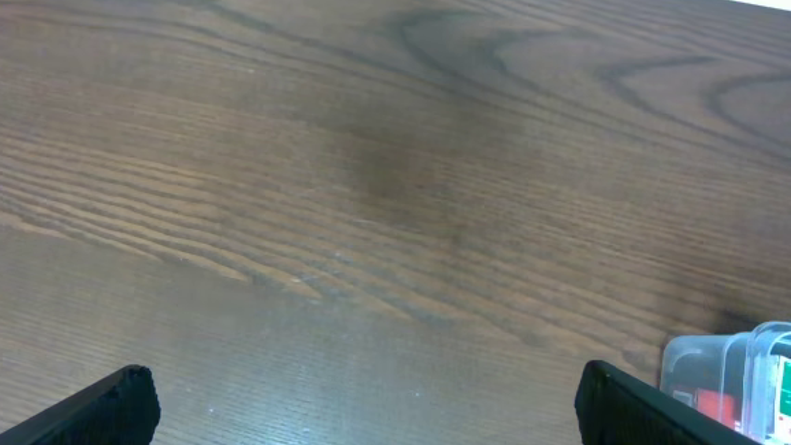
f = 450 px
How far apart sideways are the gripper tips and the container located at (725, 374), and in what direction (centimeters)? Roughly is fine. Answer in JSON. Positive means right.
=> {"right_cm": 25}
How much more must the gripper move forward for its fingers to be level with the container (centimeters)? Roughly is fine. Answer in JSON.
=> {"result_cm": 15}
